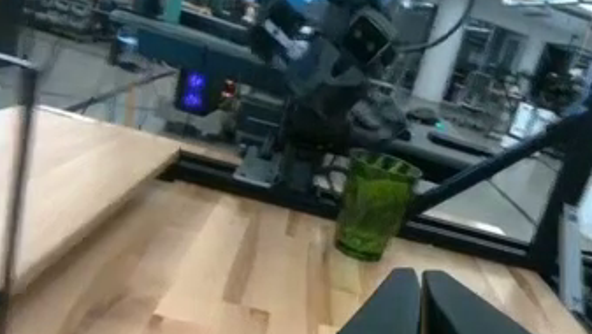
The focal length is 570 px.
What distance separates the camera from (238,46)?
1261 millimetres

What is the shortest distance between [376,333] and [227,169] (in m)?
0.83

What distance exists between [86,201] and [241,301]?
189 millimetres

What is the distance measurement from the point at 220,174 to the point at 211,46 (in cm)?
44.1

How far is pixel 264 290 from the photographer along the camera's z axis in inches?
23.77

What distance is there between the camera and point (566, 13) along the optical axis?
4.48 meters

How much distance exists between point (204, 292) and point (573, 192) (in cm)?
58.5

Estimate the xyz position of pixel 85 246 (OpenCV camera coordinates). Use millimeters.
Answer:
(-211, 82, 603)

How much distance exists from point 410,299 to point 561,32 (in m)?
5.06

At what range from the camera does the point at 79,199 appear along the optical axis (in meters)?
0.61

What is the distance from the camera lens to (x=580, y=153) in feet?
2.68

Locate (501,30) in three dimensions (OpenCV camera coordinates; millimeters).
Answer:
(1714, -1135, 4611)

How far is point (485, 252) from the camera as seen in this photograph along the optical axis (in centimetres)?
90.6

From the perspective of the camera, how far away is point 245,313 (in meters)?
0.55

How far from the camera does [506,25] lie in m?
4.60

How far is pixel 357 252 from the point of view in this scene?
0.77 metres

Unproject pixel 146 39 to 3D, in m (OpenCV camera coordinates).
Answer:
(-0.304, -0.263, 1.240)
